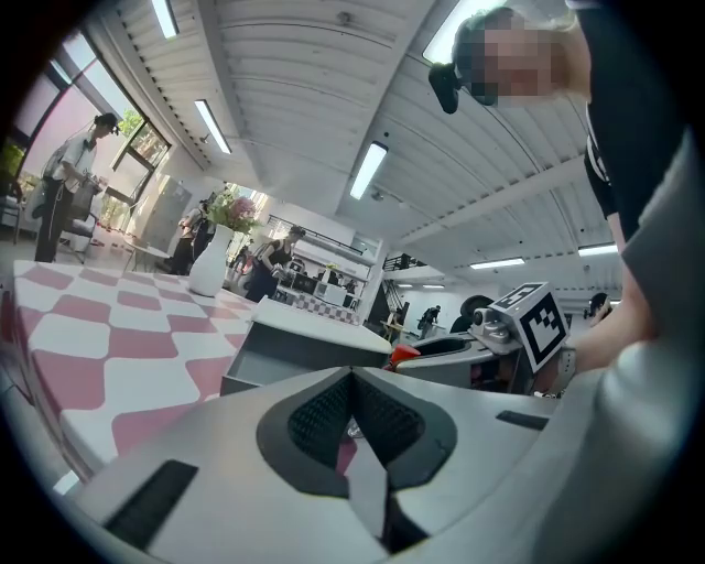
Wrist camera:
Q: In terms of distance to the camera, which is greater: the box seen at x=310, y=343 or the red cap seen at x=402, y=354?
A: The box is farther.
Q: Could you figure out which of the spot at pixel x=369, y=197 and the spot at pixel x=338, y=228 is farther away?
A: It would be the spot at pixel x=338, y=228.
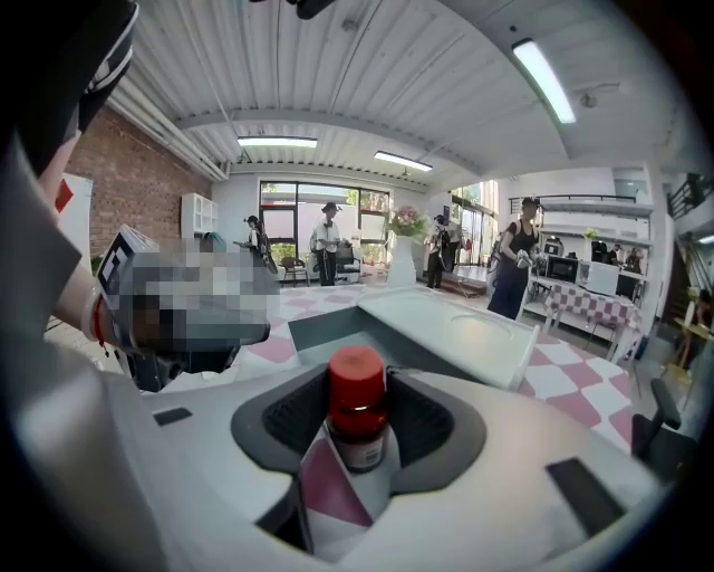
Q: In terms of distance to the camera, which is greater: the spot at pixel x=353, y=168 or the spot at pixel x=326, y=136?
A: The spot at pixel x=353, y=168 is farther.
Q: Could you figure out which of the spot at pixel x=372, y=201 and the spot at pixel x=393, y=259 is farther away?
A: It would be the spot at pixel x=372, y=201.
